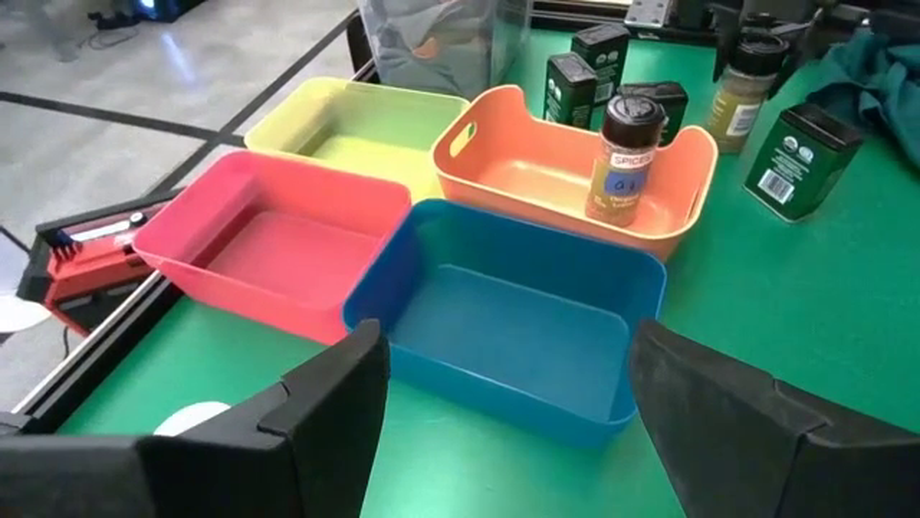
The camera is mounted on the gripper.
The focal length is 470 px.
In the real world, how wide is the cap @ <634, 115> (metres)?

0.043m

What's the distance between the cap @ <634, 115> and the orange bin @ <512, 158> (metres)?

0.155m

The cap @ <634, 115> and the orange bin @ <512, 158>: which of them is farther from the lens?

the orange bin

